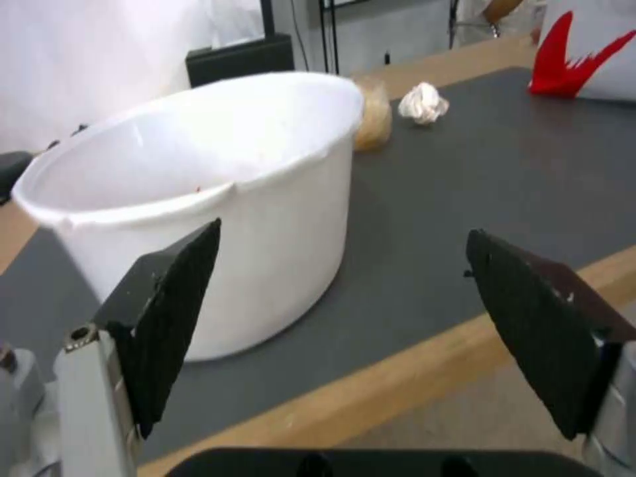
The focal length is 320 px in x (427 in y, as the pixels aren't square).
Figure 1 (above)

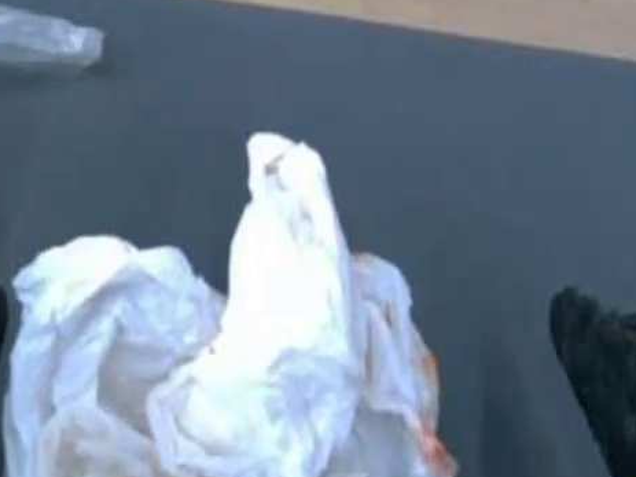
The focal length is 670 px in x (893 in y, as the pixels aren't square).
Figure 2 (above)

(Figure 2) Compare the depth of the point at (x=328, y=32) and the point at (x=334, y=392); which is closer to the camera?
point at (x=334, y=392)

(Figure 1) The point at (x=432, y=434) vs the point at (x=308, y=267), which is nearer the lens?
point at (x=308, y=267)

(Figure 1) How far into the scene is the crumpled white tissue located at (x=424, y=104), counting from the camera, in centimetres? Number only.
43.5

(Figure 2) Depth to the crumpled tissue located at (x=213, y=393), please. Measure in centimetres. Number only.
9.0

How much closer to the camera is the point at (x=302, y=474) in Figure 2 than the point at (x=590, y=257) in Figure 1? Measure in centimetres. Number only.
12.9

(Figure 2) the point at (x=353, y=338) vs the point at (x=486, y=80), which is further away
point at (x=486, y=80)

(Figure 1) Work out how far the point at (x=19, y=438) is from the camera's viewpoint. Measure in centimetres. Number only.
6.7

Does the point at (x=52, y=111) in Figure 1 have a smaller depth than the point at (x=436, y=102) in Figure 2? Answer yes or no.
no

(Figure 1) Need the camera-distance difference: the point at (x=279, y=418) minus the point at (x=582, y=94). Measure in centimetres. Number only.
-25.7

